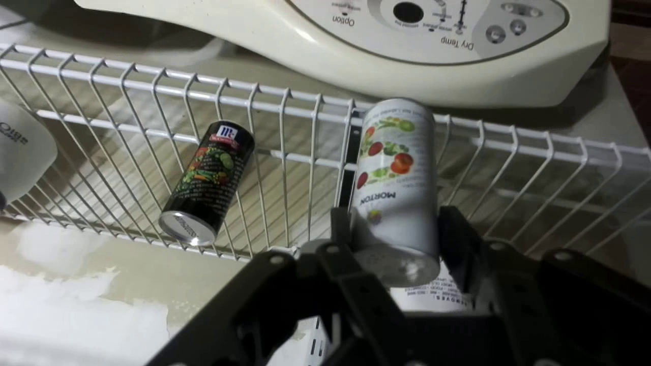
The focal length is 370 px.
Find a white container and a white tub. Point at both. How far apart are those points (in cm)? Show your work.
White container: pixel (396, 173), depth ≈ 16.9 cm
White tub: pixel (23, 152), depth ≈ 32.1 cm
Gap across the image ≈ 29.3 cm
Depth gap = 32.1 - 16.9 = 15.2 cm
Straight-line distance = √(gap across the image² + depth gap²) = √(29.3² + 15.2²) = 33.0 cm
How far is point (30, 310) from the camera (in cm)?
49.5
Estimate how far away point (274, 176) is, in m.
0.363
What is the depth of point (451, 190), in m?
0.327
